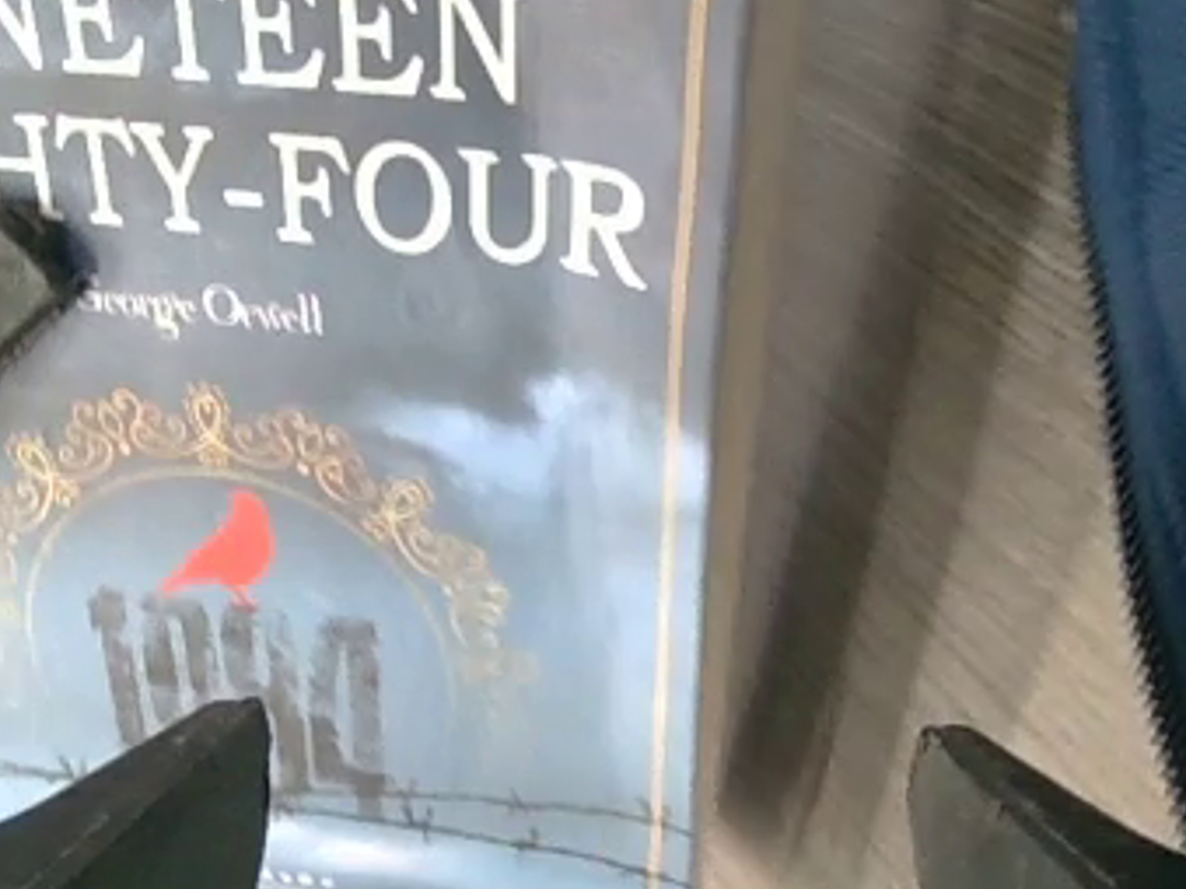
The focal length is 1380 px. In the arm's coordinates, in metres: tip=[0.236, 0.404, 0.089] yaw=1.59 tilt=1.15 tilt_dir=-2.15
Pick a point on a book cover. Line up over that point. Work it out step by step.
Book cover: at (257, 264)
Spot straight below the gripper: (1086, 626)
Offset right in the picture ~ -0.058 m
Offset up in the picture ~ 0.046 m
Picture right, in the arm's axes = (cos(yaw), sin(yaw)) = (cos(1.59), sin(1.59)) = (-0.019, 1.000)
Picture up, in the arm's axes = (-sin(yaw), cos(yaw)) = (-1.000, -0.019)
Move = offset right * picture right + offset up * picture up = -0.058 * (-0.019, 1.000) + 0.046 * (-1.000, -0.019) = (-0.045, -0.059) m
New position = tip + move = (0.236, 0.404) + (-0.045, -0.059) = (0.191, 0.345) m
Distance to move = sqrt((-0.045)**2 + (-0.059)**2) = 0.074 m
Lined up before the move (within 0.02 m)? 0.074 >= 0.02, so no
